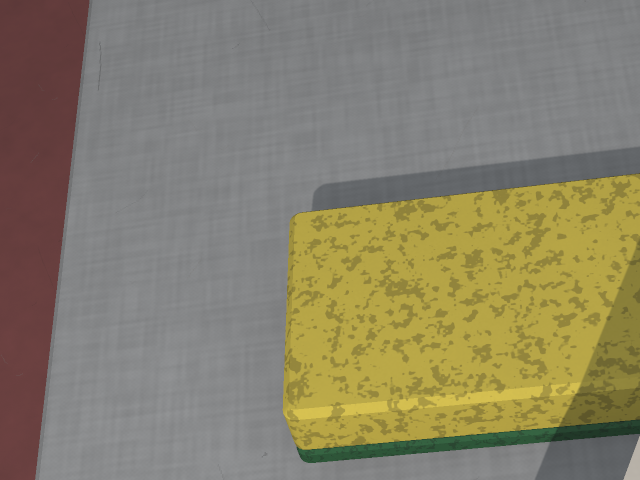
distance camera the spot at pixel 446,251
Give it in cm. 43.0 centimetres
Depth estimate for the spot at pixel 41,290, please. Give it in cm. 151.9 centimetres
Please give distance of the spot at pixel 495,267 from the spot at pixel 558,237. Give it in cm. 2.0 centimetres
